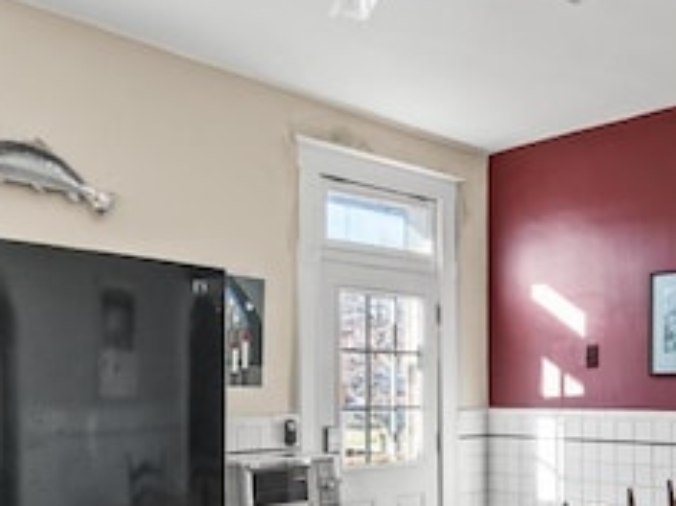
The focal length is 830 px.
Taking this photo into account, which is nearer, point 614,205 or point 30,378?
point 30,378

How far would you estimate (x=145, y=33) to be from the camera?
3675mm

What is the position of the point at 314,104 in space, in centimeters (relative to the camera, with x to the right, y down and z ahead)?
(-7, -68, 426)

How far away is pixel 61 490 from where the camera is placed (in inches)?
91.3

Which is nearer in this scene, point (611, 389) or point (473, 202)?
point (611, 389)

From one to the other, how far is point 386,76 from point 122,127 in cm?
112

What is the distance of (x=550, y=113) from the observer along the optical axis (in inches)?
168

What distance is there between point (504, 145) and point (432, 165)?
47 cm

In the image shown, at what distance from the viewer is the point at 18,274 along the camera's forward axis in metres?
2.35

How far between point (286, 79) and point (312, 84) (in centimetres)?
12

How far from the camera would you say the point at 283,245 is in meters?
4.02

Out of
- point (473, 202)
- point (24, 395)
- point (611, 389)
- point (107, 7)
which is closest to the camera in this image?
point (24, 395)

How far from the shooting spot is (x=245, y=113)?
4.01 metres

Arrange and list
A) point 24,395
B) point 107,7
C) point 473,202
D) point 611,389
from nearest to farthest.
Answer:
point 24,395
point 107,7
point 611,389
point 473,202

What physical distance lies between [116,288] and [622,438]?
266 centimetres

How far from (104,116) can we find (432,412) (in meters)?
2.13

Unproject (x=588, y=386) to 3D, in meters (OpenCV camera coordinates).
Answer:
(1.34, 0.71, 4.25)

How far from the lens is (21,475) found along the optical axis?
2.27m

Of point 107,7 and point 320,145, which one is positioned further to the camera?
point 320,145

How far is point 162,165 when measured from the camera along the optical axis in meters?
3.74

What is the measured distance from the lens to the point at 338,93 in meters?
4.14

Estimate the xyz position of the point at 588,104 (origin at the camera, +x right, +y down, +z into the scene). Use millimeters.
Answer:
(1256, -730, 4123)

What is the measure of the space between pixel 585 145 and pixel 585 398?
4.51ft
